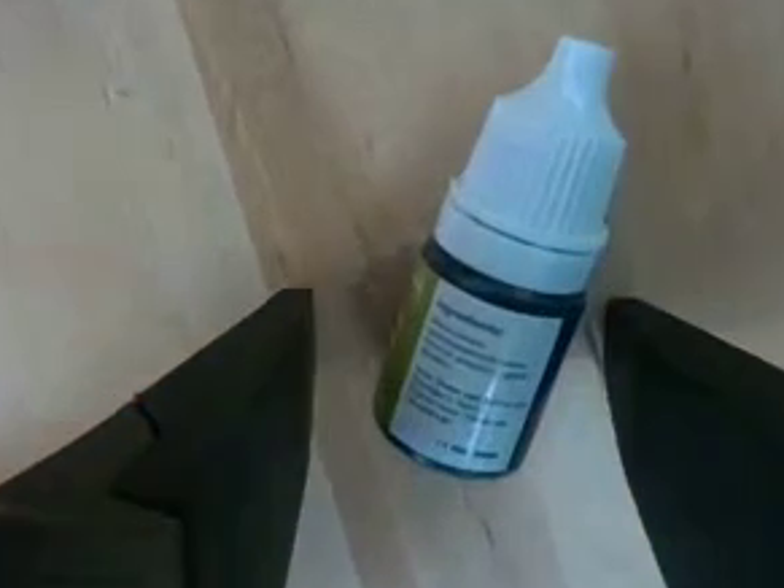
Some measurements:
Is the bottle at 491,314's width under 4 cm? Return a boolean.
true
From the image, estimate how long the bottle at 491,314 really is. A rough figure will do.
About 5 cm, I think.
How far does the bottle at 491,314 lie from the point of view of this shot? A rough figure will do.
The camera is 9 cm from the bottle at 491,314.
